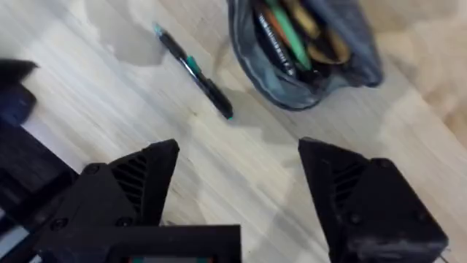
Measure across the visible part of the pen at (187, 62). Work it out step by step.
True size ≈ 14.2 cm
Edges: (156, 24), (232, 116)
Size in pixels = √((232 − 156)² + (116 − 24)²) = 119 px
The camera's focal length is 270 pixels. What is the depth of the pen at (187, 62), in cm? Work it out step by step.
Distance = focal length × true size ÷ size in pixels = 270 × 14.2 ÷ 119 = 32.2 cm
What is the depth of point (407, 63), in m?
0.278
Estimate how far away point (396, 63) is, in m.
0.280
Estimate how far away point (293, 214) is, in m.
0.387
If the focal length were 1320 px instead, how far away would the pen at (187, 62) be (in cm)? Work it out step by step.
Distance = focal length × true size ÷ size in pixels = 1320 × 14.2 ÷ 119 = 157.5 cm
